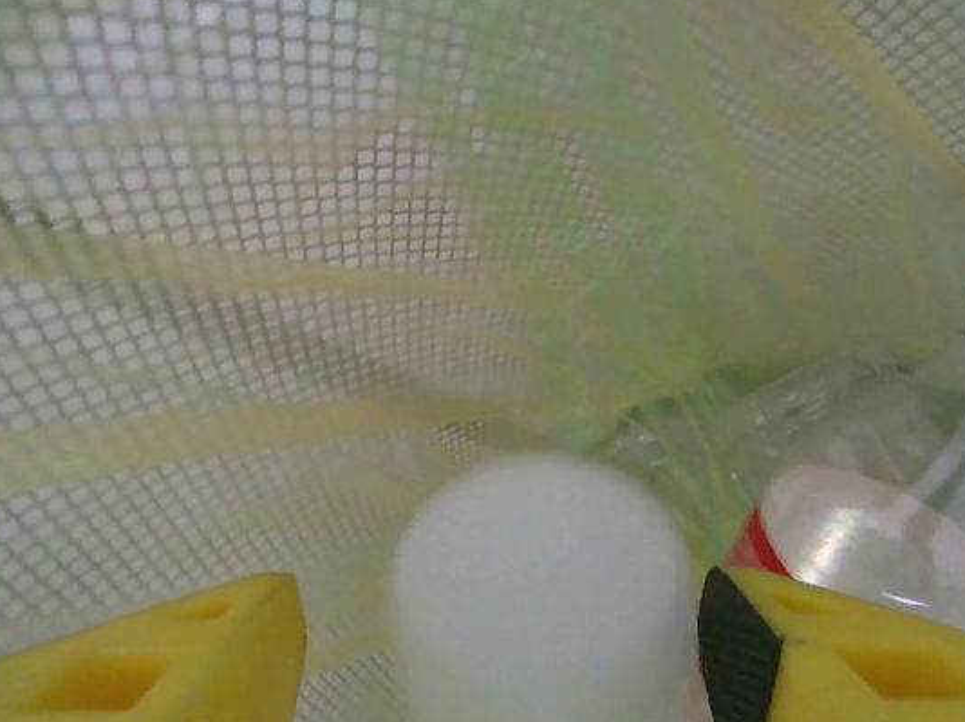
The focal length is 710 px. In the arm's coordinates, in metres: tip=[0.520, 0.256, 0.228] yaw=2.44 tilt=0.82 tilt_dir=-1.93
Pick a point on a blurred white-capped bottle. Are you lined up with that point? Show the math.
Blurred white-capped bottle: at (535, 600)
Where the gripper would land, going straight down: (501, 607)
Gap right in the picture ~ 0.006 m
Gap up in the picture ~ 0.001 m
Picture right, in the arm's axes = (cos(yaw), sin(yaw)) = (cos(2.44), sin(2.44)) = (-0.764, 0.645)
Picture up, in the arm's axes = (-sin(yaw), cos(yaw)) = (-0.645, -0.764)
Move = gap right * picture right + gap up * picture up = 0.006 * (-0.764, 0.645) + 0.001 * (-0.645, -0.764) = (-0.005, 0.003) m
New position = tip + move = (0.520, 0.256) + (-0.005, 0.003) = (0.515, 0.259) m
Length of the move = sqrt((-0.005)**2 + 0.003**2) = 0.006 m
Lined up (within 0.02 m)? 0.006 < 0.02, so yes
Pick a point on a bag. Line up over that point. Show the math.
Bag: at (282, 175)
Where the gripper would land, going straight down: (501, 607)
Gap right in the picture ~ -0.024 m
Gap up in the picture ~ 0.057 m
Picture right, in the arm's axes = (cos(yaw), sin(yaw)) = (cos(2.44), sin(2.44)) = (-0.764, 0.645)
Picture up, in the arm's axes = (-sin(yaw), cos(yaw)) = (-0.645, -0.764)
Move = gap right * picture right + gap up * picture up = -0.024 * (-0.764, 0.645) + 0.057 * (-0.645, -0.764) = (-0.018, -0.059) m
New position = tip + move = (0.520, 0.256) + (-0.018, -0.059) = (0.502, 0.197) m
Length of the move = sqrt((-0.018)**2 + (-0.059)**2) = 0.062 m
Lined up before moving (within 0.02 m)? 0.062 >= 0.02, so no
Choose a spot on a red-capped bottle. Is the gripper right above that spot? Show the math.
Red-capped bottle: at (933, 500)
Where the gripper would land, going straight down: (501, 607)
Gap right in the picture ~ 0.066 m
Gap up in the picture ~ 0.016 m
Picture right, in the arm's axes = (cos(yaw), sin(yaw)) = (cos(2.44), sin(2.44)) = (-0.764, 0.645)
Picture up, in the arm's axes = (-sin(yaw), cos(yaw)) = (-0.645, -0.764)
Move = gap right * picture right + gap up * picture up = 0.066 * (-0.764, 0.645) + 0.016 * (-0.645, -0.764) = (-0.061, 0.030) m
New position = tip + move = (0.520, 0.256) + (-0.061, 0.030) = (0.459, 0.286) m
Length of the move = sqrt((-0.061)**2 + 0.030**2) = 0.068 m
Lined up (within 0.02 m)? 0.068 >= 0.02, so no
